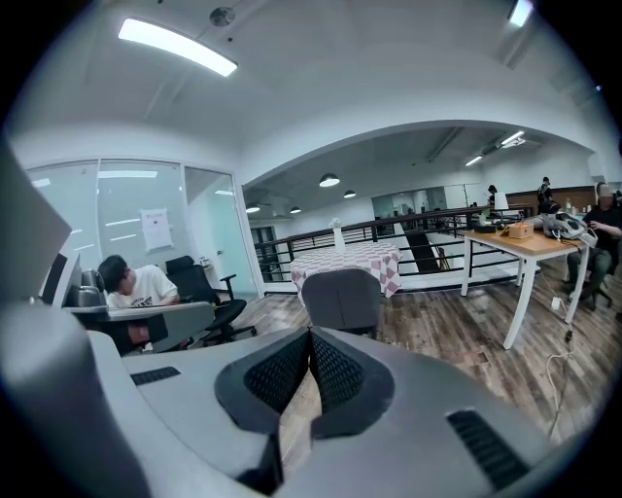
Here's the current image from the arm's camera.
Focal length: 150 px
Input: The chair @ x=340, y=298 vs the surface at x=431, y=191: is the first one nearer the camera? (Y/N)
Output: Y.
